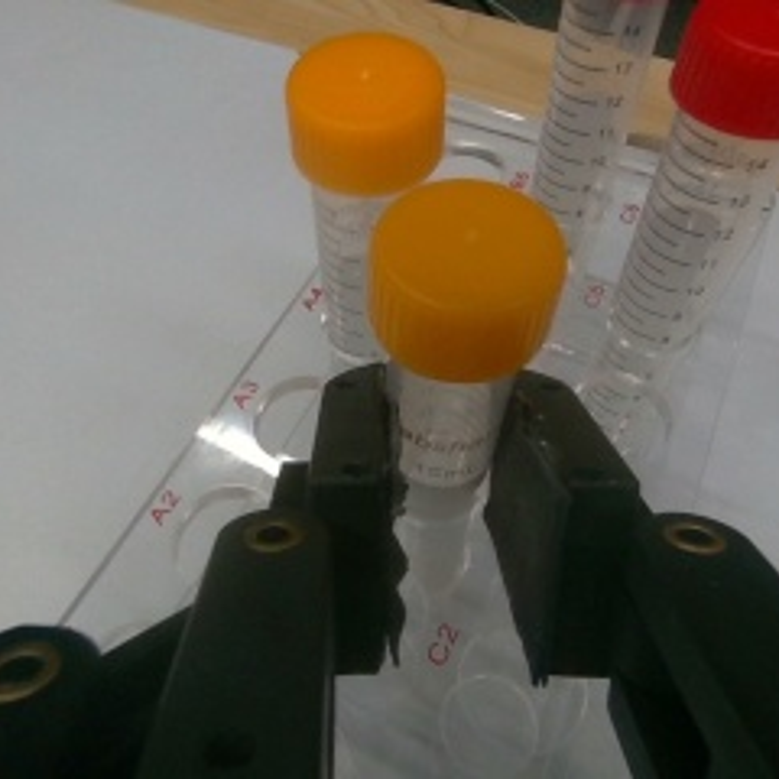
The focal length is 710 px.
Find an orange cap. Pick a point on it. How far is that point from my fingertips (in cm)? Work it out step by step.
Where the fingertips would meet: at (428, 429), depth ≈ 11.2 cm
Orange cap: at (365, 82), depth ≈ 8.9 cm
Ahead = object depth − fingertip depth = 8.9 − 11.2 = -2.3 cm
Right of the fingertips ≈ -1.0 cm
Down from the fingertips ≈ -4.5 cm
Distance = √(ahead² + right² + down²) = √((-2.3)² + (-1.0)² + (-4.5)²) = 5.2 cm
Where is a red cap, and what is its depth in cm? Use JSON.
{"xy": [770, 53], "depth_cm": 8.3}
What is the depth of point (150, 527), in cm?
11.2
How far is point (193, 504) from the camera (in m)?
0.114
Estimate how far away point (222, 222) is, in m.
0.249
